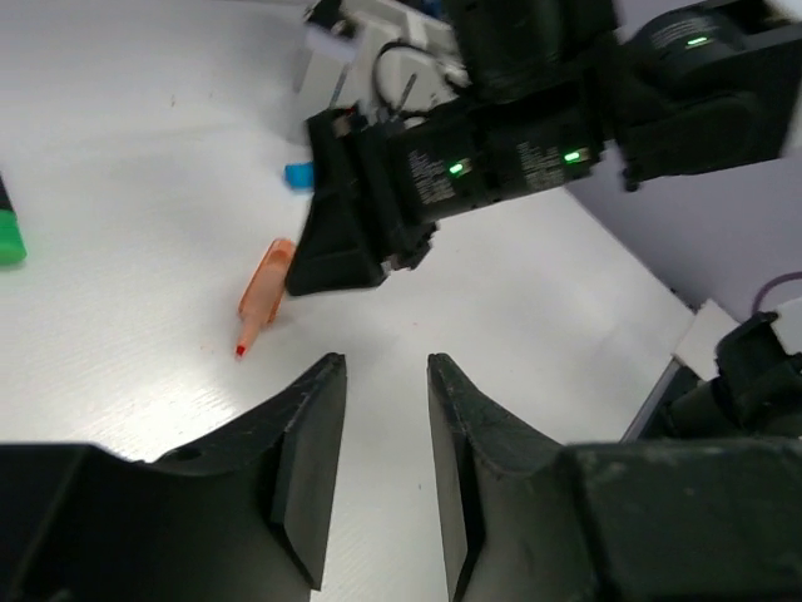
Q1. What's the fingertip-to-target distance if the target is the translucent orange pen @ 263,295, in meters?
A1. I estimate 0.236 m.

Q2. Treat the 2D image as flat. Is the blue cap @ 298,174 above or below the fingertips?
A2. In the 2D image, the blue cap @ 298,174 is above the fingertips.

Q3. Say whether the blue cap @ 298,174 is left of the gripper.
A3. yes

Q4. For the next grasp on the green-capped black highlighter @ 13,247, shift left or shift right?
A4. I'm going with left.

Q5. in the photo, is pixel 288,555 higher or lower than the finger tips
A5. In the photo, pixel 288,555 appears lower than the finger tips.

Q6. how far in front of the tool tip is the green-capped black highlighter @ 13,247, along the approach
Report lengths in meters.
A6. 0.135 m.

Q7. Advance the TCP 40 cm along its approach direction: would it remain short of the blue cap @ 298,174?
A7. no

